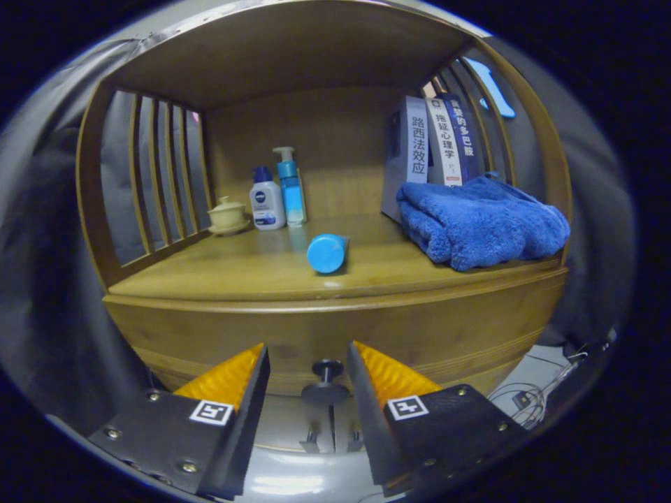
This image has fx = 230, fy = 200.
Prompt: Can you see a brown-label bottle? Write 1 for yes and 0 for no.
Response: 0

Prompt: Depth of the spot at pixel <164, 255> from the viewer? Report lengths in mm.
Response: Depth: 302 millimetres.

Prompt: At which pixel can you see the folded blue towel, and how far away, in mm? If it isn't there, say "not visible".
Response: <480, 220>, 158 millimetres

Prompt: Locate a wooden cabinet and estimate the distance from the camera (mm). If it isn't there, say "not visible".
Response: <155, 328>, 170 millimetres

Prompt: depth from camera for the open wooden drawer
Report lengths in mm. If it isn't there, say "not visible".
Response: not visible

Prompt: What's the camera depth reading for the spot at pixel <156, 320>? Report lengths in mm.
Response: Somewhere near 165 millimetres.

Prompt: Find the light blue pump bottle and give the pixel. If it isn't there, say "not visible".
Response: <291, 187>

